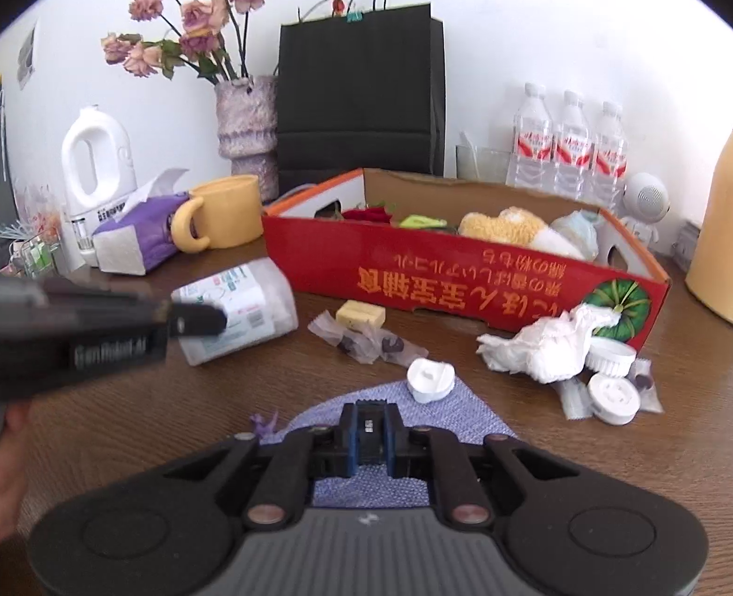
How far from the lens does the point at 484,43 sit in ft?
1.397

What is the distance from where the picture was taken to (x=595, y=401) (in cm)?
17.3

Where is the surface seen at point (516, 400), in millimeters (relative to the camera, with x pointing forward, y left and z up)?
(191, -91, -61)

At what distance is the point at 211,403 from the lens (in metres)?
0.192

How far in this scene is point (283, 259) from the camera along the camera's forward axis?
29.3 cm

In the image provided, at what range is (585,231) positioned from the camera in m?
0.308

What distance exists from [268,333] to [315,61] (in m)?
0.446

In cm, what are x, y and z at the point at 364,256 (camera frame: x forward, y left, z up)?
(26.3, 0.2, 3.1)

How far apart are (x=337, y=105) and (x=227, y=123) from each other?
0.209m

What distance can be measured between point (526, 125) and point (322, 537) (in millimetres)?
543

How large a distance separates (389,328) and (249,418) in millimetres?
121

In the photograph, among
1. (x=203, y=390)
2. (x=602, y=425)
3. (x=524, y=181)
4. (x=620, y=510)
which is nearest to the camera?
(x=620, y=510)

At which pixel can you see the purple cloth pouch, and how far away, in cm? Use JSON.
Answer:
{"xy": [462, 413], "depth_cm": 17.9}

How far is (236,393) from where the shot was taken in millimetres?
200

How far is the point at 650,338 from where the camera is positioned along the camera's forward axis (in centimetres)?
23.9

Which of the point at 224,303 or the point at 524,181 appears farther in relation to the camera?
the point at 524,181

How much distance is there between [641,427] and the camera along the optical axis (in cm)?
15.9

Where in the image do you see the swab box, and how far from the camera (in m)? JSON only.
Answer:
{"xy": [247, 297], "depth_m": 0.217}

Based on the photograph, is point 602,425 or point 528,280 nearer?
point 602,425
